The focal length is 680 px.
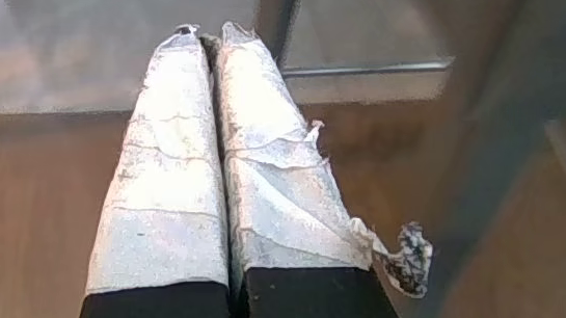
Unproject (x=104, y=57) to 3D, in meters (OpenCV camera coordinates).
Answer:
(-0.300, -0.170, 1.093)

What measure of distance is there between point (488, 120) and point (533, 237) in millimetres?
699

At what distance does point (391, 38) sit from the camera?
1219 millimetres

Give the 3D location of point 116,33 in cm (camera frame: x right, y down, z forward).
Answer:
(-29.0, -21.9, 113.5)

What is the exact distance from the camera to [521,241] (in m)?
0.983

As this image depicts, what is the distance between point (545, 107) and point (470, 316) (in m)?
0.610

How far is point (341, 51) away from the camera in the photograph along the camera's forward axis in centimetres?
118.5

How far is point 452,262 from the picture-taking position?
1.459 ft

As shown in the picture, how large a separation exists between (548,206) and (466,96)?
29.40 inches

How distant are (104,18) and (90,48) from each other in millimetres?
85

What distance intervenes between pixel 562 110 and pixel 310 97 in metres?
0.771

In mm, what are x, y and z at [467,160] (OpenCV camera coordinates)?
(89, -1, 362)

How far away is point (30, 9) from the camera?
1.143 m

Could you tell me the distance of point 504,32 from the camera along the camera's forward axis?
0.306m

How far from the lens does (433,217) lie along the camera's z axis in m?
0.401

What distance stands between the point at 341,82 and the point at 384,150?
15.1 cm

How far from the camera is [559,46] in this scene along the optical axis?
309 millimetres

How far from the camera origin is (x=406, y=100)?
3.698 ft
